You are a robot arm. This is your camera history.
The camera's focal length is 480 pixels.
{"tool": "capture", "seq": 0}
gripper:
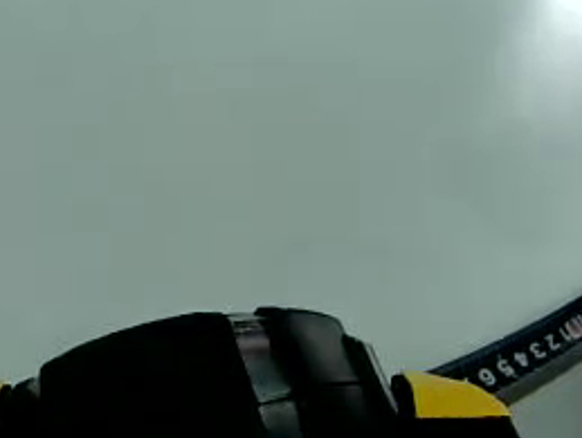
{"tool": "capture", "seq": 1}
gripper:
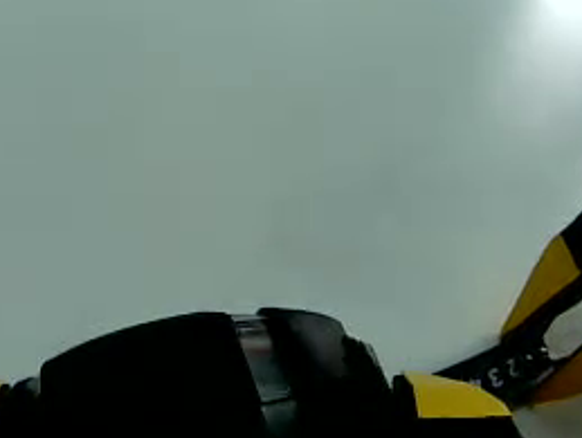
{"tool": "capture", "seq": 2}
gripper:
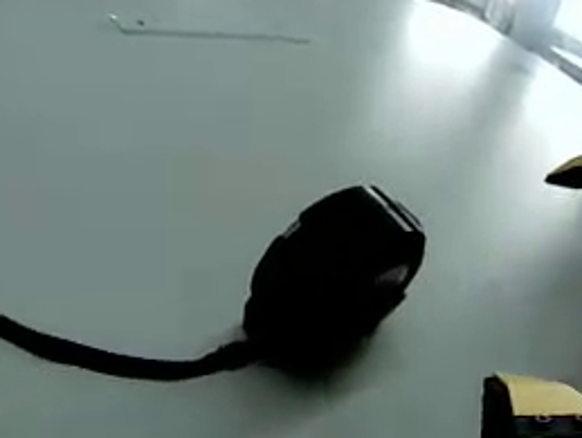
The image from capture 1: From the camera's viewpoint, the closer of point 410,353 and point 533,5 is point 410,353.
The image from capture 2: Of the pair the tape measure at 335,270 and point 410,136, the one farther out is point 410,136.
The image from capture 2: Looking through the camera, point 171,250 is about 10.7 in away.
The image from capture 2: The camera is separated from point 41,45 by 16.0 in.
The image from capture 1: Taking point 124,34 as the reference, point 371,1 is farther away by 4.2 in.
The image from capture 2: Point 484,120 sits 27.0 in from the camera.
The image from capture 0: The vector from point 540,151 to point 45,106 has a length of 11.6 in.
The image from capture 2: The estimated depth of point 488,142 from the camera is 24.2 in.
